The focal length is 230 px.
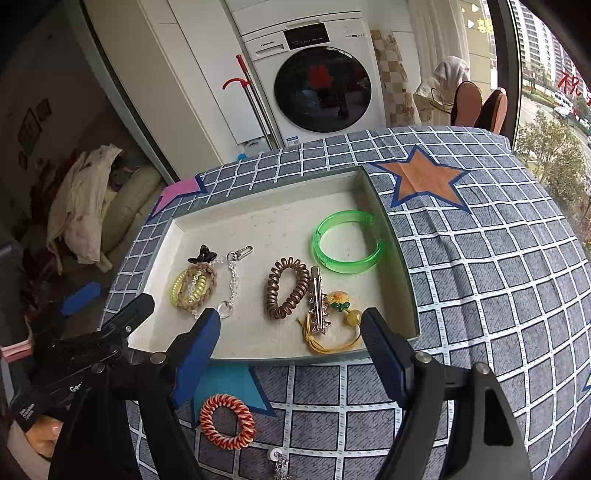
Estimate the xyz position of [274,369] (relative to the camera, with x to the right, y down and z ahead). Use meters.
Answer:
(-0.017, 0.109, 0.170)

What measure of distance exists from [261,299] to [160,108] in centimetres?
99.9

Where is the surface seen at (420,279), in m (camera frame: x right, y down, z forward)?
(0.115, 0.035, 0.185)

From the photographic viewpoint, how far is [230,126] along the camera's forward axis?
45.27 inches

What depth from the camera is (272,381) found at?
16.3cm

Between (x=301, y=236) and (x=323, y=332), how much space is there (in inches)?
4.53

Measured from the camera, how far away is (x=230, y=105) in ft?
3.44

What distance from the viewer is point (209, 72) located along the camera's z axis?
34.93 inches

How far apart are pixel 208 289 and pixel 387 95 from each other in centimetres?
129.9

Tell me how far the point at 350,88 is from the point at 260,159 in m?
0.88

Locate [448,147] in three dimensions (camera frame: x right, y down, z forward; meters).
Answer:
(0.260, -0.161, 0.300)

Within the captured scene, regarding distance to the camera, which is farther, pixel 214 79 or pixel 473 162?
pixel 214 79

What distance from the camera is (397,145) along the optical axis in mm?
332

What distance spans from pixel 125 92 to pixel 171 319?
3.536ft

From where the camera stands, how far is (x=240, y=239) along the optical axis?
28.2 cm

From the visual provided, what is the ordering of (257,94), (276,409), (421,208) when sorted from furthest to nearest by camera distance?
1. (257,94)
2. (421,208)
3. (276,409)

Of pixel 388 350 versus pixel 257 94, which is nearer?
pixel 388 350

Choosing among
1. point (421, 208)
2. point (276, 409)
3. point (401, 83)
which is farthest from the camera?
point (401, 83)

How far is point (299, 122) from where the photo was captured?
111.4cm

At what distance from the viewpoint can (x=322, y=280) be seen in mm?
212

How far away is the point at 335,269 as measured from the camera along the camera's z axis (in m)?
0.21

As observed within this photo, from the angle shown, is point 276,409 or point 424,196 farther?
point 424,196

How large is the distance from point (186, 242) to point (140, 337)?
0.16 metres
